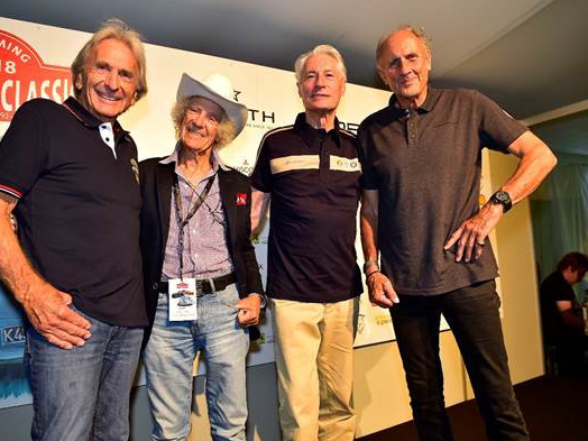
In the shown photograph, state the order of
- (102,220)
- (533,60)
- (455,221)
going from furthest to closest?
(533,60), (455,221), (102,220)

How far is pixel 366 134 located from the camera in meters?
1.69

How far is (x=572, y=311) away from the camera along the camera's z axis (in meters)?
3.89

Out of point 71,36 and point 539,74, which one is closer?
point 71,36

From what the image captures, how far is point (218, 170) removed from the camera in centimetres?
162

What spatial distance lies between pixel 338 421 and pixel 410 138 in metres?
1.18

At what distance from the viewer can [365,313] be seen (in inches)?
101

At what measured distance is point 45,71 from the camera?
68.5 inches

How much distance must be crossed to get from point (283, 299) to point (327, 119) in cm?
79

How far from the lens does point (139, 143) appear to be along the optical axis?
1.92 meters

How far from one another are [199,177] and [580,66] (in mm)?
3148

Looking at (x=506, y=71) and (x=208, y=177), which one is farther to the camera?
(x=506, y=71)

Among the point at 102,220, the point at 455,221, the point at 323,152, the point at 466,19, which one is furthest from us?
the point at 466,19

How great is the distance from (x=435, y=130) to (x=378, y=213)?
0.39 meters

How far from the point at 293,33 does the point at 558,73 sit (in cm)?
226

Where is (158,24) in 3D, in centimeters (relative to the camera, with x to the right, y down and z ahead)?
(-69, -101, 212)

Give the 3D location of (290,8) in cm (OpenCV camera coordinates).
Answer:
(-2, -112, 217)

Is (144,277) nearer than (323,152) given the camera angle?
Yes

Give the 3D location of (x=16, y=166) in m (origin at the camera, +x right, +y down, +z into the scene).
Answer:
(-0.69, -0.13, 1.03)

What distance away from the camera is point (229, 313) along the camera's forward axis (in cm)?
150

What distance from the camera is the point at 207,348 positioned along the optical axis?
58.2 inches

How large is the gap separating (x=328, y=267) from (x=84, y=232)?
0.89m

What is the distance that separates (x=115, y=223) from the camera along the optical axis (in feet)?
3.99
